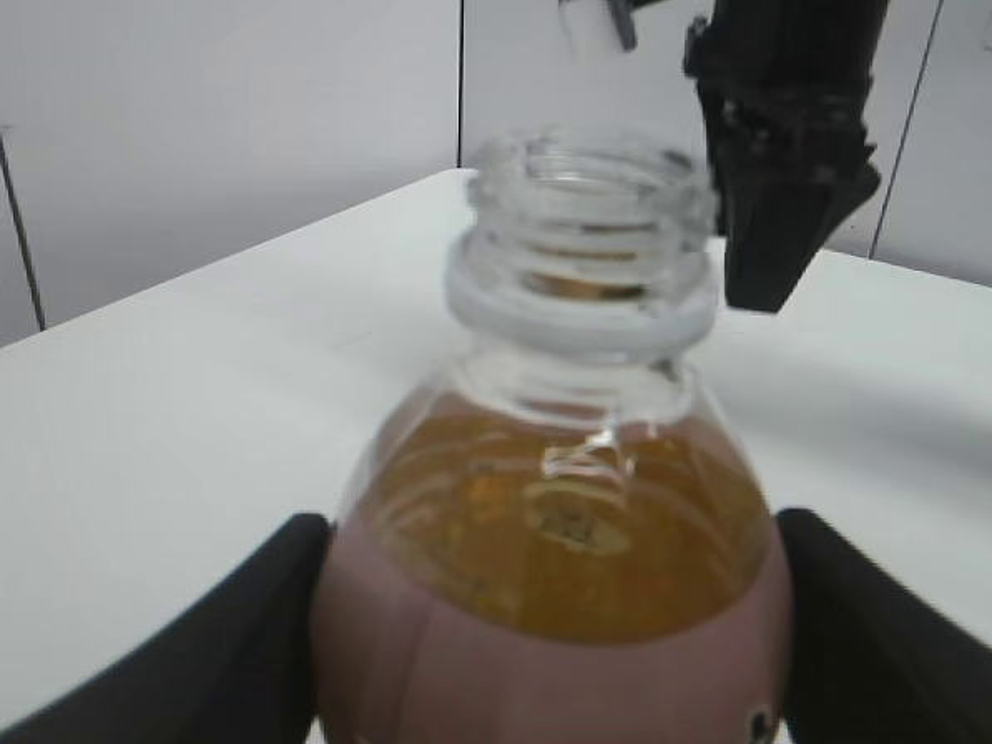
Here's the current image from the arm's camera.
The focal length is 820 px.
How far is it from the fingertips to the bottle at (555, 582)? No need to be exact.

3 cm

